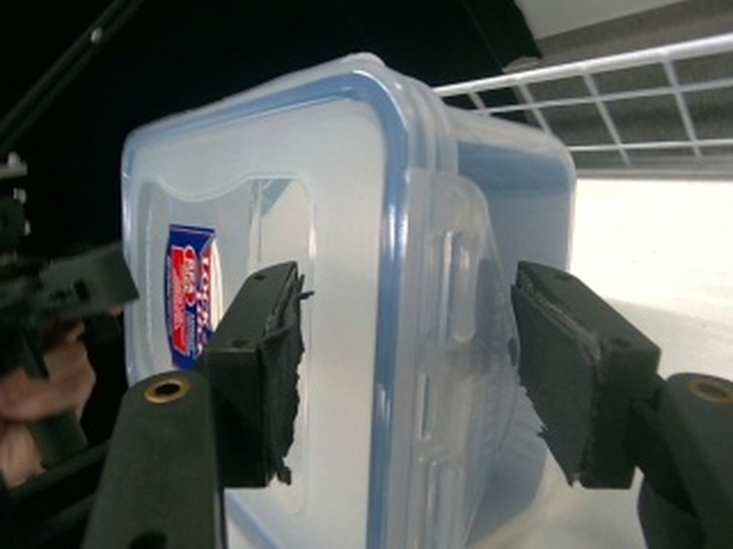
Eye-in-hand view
From the viewpoint of this photo, the spot at (177, 33) is one hundred seven centimetres away.
The camera sees the spot at (202, 417) at a depth of six centimetres.
The spot at (257, 442) lies at roughly seven centimetres from the camera.
In this image, the depth of the spot at (429, 56) is roughly one hundred thirty-six centimetres.
Measured from the camera, the farther of the spot at (674, 504) and the spot at (562, 58) is the spot at (562, 58).
